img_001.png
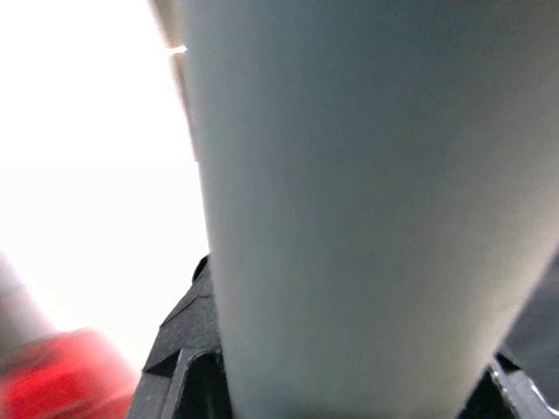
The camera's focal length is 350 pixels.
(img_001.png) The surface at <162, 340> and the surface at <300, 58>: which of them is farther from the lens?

the surface at <162, 340>

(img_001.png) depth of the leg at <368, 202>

approximately 0.041 m

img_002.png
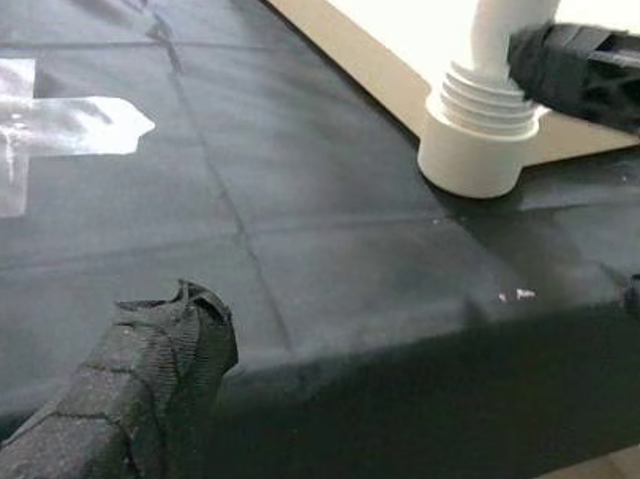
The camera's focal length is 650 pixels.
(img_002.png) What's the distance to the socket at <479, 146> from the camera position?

approximately 0.302 m

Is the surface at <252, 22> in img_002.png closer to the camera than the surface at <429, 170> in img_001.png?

no

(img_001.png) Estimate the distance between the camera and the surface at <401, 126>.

approximately 0.038 m

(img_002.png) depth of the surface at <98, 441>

approximately 0.066 m

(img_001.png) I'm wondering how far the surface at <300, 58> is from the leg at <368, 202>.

approximately 0.018 m

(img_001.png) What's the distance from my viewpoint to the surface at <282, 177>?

approximately 0.041 m

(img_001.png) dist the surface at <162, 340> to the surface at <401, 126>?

approximately 0.056 m

